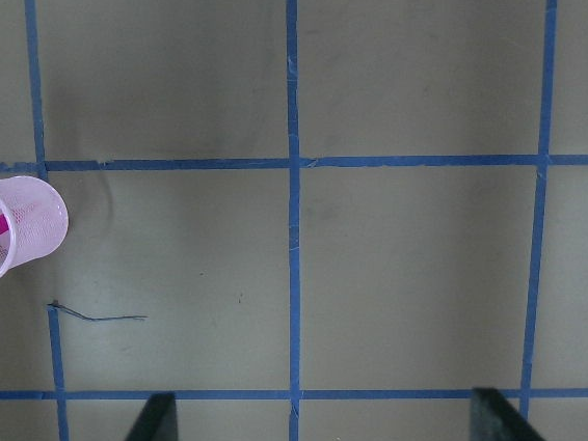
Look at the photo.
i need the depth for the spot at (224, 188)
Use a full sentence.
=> The camera sees the spot at (224, 188) at a depth of 18.5 inches.
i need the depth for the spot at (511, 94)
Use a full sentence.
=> Seen from the camera, the spot at (511, 94) lies at a depth of 18.0 inches.
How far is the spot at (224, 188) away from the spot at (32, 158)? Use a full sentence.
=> The straight-line distance between the spot at (224, 188) and the spot at (32, 158) is 7.4 inches.
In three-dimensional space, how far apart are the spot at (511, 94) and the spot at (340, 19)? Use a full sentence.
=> In the real scene, the spot at (511, 94) and the spot at (340, 19) are separated by 6.9 inches, point to point.
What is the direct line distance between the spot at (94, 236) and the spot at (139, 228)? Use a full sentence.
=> The direct distance between the spot at (94, 236) and the spot at (139, 228) works out to 1.8 inches.
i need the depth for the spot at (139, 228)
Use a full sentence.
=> The spot at (139, 228) lies at roughly 18.7 inches from the camera.
